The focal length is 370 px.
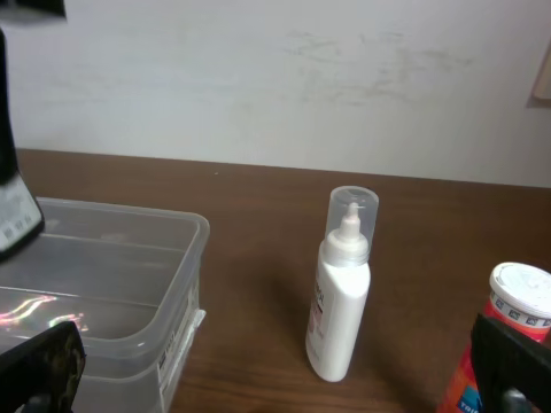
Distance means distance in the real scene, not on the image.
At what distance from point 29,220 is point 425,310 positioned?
13.14 inches

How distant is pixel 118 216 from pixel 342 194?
0.172 metres

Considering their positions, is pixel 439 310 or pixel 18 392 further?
pixel 439 310

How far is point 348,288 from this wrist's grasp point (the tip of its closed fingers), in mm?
149

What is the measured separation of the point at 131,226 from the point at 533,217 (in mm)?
533

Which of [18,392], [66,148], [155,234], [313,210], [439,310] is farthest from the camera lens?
[66,148]

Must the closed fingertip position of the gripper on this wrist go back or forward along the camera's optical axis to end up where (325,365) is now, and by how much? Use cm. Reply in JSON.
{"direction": "forward", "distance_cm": 17.8}

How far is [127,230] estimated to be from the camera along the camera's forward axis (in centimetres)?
29.3

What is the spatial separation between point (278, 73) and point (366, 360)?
42.1 centimetres

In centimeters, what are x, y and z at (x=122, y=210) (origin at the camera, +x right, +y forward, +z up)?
(-12.0, 28.6, -0.3)

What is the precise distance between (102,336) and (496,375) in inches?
11.75

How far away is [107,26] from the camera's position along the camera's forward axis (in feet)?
1.773

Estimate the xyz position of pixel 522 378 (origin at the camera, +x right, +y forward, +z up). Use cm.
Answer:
(4.7, 7.2, -3.3)

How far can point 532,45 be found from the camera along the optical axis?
20.59 inches

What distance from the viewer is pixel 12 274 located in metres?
0.328

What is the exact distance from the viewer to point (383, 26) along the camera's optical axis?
521 mm

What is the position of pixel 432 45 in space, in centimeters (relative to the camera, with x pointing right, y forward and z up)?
(22.1, 53.0, 22.8)

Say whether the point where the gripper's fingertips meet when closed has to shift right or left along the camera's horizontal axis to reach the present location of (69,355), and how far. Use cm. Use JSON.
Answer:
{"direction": "left", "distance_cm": 4.2}

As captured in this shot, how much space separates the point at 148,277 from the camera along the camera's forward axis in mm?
314

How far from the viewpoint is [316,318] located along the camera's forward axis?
0.867 ft

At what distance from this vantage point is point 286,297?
1.168 ft

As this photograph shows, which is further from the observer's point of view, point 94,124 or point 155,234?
point 94,124

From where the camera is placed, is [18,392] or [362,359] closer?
[18,392]

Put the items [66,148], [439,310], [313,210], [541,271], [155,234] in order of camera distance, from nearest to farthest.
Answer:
[541,271] → [155,234] → [439,310] → [313,210] → [66,148]

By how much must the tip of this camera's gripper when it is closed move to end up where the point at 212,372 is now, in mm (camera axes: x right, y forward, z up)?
(-44, 185, -91)

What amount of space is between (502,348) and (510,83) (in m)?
0.593

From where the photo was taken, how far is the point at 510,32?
0.517 m
